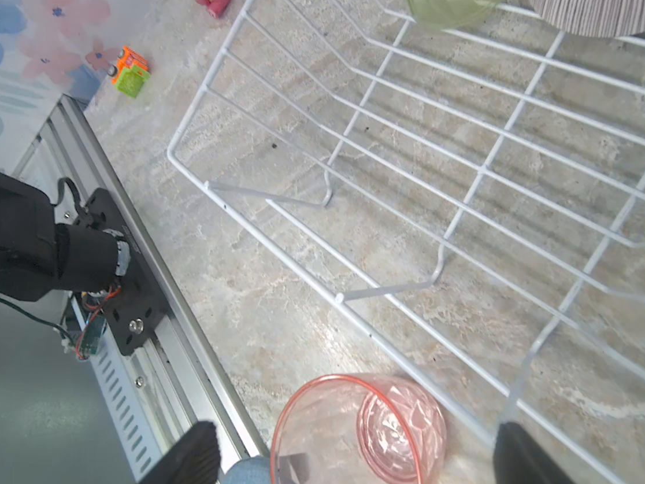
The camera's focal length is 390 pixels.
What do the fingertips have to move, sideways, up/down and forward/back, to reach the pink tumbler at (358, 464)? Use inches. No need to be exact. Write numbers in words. zero inches right, seven inches down, four inches forward
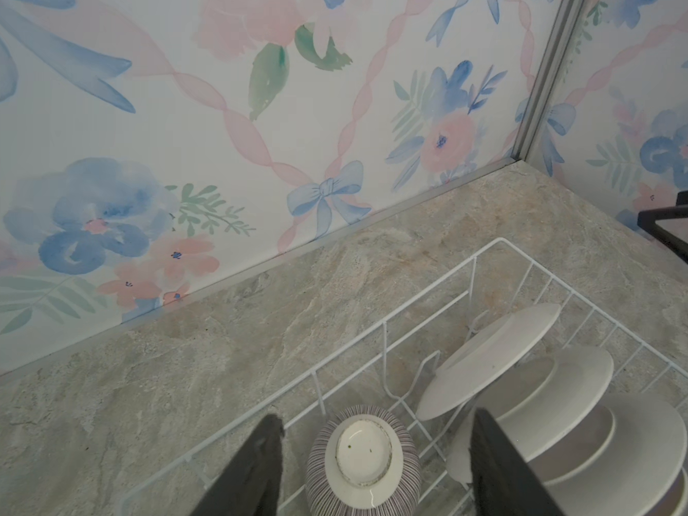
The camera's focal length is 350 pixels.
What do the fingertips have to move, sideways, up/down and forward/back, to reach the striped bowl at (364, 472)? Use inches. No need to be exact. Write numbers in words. zero inches left, eight inches down, four inches forward
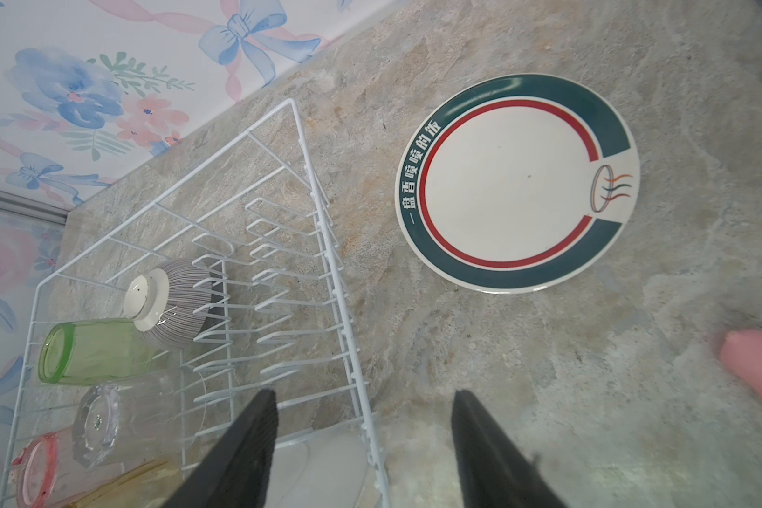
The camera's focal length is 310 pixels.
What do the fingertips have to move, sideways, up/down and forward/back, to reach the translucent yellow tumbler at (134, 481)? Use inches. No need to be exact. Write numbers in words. nine inches left, eleven inches down, five inches forward
